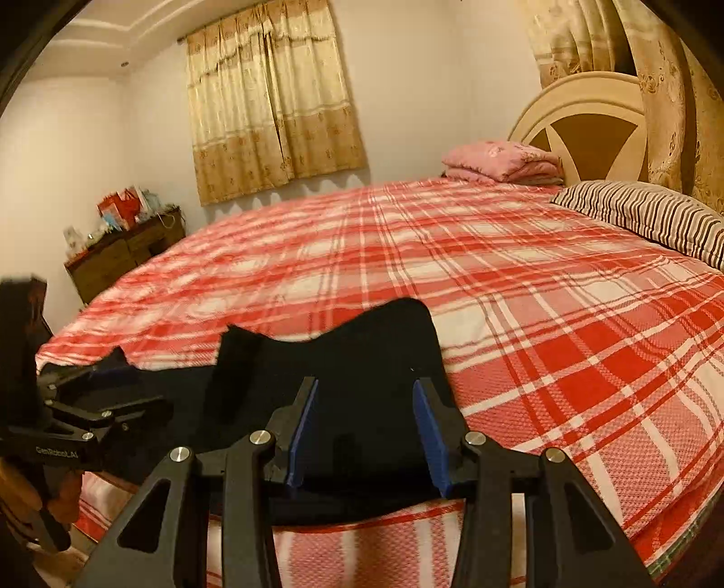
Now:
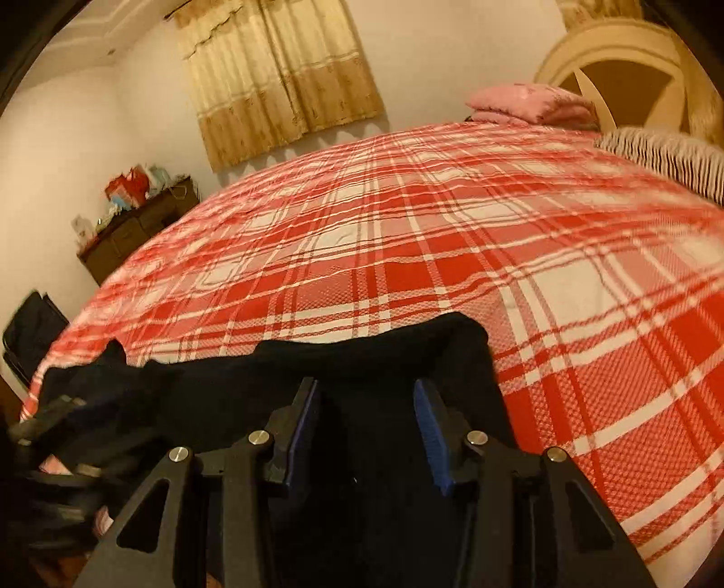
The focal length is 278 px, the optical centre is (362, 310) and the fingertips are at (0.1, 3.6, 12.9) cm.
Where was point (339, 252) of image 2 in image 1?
[304, 298]
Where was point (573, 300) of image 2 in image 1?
[458, 332]
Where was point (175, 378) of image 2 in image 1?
[177, 376]
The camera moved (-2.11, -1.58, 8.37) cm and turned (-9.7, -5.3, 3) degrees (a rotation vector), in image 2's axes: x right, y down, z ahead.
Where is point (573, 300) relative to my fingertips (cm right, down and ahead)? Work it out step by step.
Same point in image 1: (458, 332)
Lens distortion: too large to triangulate
Estimated depth ≈ 12.3 cm
Right of the camera ≈ 11.8 cm
Down from the camera ≈ -0.6 cm
Offset = (right, down, depth) - fingertips = (11.8, -0.6, 12.3) - (0.1, 3.6, 12.9) = (11.7, -4.2, -0.6) cm
Is that point where the fingertips would close? no
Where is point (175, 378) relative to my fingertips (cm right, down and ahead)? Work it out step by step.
Same point in image 1: (177, 376)
Lens distortion: too large to triangulate
Estimated depth ≈ 16.4 cm
Right of the camera ≈ -13.6 cm
Down from the camera ≈ 4.9 cm
Offset = (right, down, depth) - fingertips = (-13.6, 4.9, 16.4) - (0.1, 3.6, 12.9) = (-13.7, 1.3, 3.5) cm
Is that point where the fingertips would close? no
